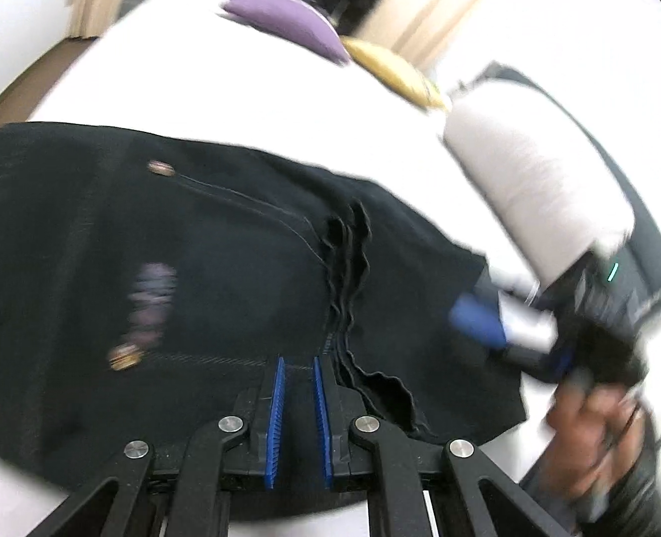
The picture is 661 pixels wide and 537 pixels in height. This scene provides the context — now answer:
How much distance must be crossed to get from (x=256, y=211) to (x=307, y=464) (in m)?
0.152

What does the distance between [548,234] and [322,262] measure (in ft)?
2.456

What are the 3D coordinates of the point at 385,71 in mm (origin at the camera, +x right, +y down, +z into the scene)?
(237, -794, 1046)

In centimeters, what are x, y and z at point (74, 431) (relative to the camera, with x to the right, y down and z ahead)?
(-9.3, 5.8, 7.1)

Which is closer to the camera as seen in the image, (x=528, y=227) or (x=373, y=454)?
(x=373, y=454)

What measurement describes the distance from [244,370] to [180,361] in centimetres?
2.9

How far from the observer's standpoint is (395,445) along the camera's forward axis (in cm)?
6.4

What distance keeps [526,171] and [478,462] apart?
2.873ft

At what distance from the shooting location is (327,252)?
21.3 cm

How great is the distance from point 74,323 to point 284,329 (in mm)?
105

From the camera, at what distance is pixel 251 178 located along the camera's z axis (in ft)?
0.678

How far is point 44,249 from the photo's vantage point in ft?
0.301

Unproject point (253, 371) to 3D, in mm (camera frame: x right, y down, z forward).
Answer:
(-35, 47, 131)

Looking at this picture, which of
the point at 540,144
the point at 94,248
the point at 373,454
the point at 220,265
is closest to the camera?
the point at 373,454

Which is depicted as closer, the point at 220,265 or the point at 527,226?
the point at 220,265

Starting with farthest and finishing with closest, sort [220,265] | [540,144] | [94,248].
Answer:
[540,144] → [220,265] → [94,248]

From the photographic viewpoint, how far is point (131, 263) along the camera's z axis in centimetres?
12.2

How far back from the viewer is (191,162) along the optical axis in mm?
181

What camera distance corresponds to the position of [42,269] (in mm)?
88

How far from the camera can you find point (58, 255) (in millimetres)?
95

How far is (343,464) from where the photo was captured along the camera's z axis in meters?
0.062

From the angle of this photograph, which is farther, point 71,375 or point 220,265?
point 220,265

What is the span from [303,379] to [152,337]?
0.077 m
